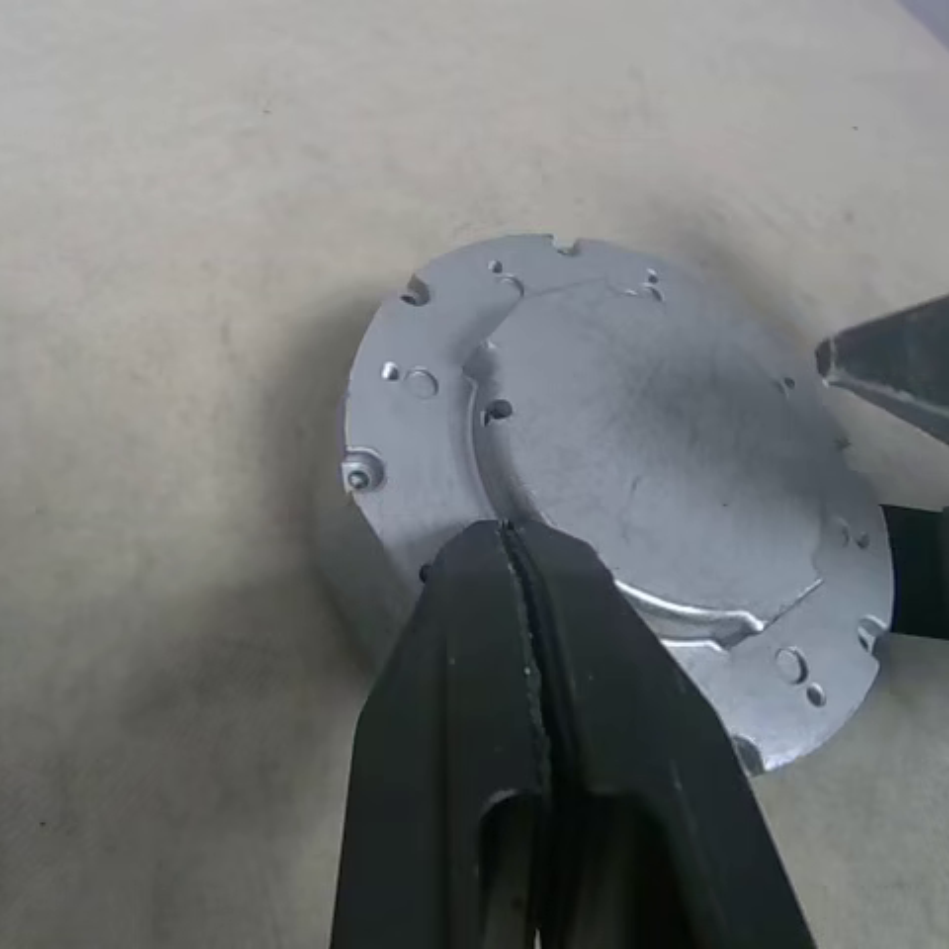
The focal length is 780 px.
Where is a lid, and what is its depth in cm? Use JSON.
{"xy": [653, 465], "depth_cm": 11.8}
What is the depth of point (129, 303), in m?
0.125
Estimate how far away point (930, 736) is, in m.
0.152
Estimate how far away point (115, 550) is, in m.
0.104
